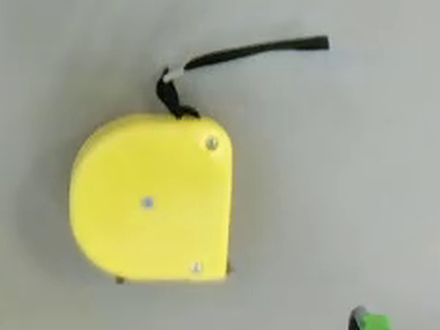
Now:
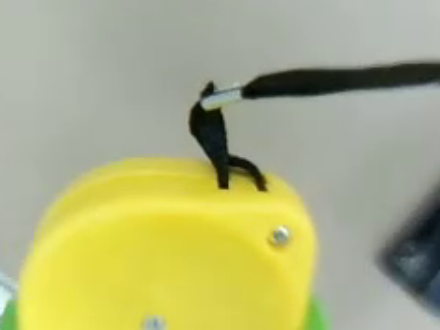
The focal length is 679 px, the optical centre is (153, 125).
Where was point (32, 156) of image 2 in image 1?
out of view
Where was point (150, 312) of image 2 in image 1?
moved
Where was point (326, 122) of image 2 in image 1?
out of view
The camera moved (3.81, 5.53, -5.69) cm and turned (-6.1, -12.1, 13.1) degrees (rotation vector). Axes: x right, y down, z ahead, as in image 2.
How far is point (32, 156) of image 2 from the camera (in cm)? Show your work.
In image 1: out of view, so can't triangulate
Estimated depth ~ 33.4 cm
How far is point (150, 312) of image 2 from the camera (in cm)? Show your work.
In image 1: it moved, so can't triangulate
Estimated depth ~ 11.8 cm
